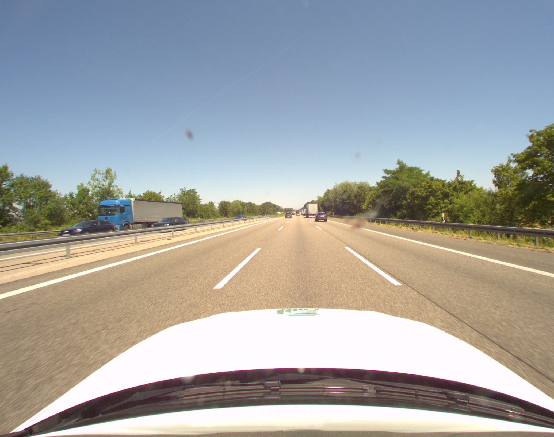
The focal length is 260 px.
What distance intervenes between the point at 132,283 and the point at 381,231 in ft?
57.4

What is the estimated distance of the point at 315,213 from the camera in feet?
225

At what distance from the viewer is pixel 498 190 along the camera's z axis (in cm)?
1737

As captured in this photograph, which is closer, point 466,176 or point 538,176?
point 538,176

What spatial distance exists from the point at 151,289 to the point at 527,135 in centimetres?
2050

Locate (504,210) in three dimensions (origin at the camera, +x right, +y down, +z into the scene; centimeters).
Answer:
(1593, -58, 1700)

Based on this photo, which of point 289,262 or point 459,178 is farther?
point 459,178

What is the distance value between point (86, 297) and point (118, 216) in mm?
29748

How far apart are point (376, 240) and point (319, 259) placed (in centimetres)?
667

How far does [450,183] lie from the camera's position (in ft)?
83.0

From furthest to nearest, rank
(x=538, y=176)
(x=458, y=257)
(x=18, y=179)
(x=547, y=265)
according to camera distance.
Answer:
1. (x=18, y=179)
2. (x=538, y=176)
3. (x=458, y=257)
4. (x=547, y=265)

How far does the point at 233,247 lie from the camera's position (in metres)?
11.7

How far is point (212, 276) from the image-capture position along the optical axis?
639 centimetres

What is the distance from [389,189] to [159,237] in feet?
96.3

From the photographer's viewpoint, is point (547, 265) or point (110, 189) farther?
point (110, 189)

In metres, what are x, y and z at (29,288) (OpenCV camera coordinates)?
(-5.11, 1.43, 5.83)

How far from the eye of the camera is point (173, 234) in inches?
843

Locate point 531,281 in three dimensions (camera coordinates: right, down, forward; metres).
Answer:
(5.39, 1.31, 5.16)

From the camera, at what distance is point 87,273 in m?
7.14

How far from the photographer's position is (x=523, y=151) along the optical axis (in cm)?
1388

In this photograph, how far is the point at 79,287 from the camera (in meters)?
5.82

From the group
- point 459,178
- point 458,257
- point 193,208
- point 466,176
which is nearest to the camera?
point 458,257

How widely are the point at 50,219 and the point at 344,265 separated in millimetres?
41718
